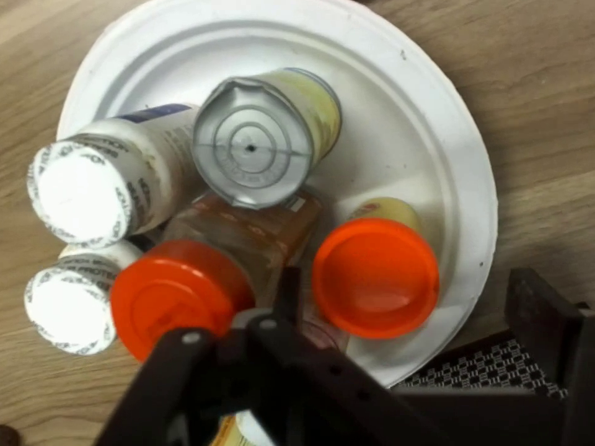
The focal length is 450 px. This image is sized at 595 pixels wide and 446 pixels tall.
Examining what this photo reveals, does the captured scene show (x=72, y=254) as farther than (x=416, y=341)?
No

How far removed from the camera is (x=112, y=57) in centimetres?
20.9

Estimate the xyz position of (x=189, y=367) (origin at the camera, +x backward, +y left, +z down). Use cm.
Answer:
(-10.1, 2.4, 3.2)

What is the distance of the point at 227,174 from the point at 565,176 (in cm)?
14.9

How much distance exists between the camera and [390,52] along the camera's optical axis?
0.576 ft

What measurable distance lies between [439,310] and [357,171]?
3.06 inches

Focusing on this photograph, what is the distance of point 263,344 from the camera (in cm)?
11.0

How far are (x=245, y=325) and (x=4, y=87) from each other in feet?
0.706

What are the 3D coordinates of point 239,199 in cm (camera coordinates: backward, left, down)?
(-16.8, 2.1, -0.8)

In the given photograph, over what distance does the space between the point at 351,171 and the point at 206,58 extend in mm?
85

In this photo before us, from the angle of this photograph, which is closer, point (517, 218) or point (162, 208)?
point (162, 208)

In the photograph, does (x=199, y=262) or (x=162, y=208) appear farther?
(x=162, y=208)

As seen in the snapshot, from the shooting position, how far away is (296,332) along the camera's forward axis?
11.5 cm

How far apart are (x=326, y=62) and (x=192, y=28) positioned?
5.9cm

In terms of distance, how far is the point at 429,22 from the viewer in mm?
189

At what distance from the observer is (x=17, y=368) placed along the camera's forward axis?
0.329m

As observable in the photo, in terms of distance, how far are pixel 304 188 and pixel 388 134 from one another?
0.050 m

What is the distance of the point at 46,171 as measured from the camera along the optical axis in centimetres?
16.0

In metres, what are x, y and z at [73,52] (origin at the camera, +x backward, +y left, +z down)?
(-0.235, 0.112, -0.085)

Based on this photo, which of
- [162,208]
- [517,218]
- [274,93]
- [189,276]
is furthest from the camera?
[517,218]

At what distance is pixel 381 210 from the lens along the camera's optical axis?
19.2 centimetres

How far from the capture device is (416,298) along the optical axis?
0.546 ft

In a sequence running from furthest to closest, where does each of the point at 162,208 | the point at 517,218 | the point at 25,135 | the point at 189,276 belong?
the point at 25,135, the point at 517,218, the point at 162,208, the point at 189,276
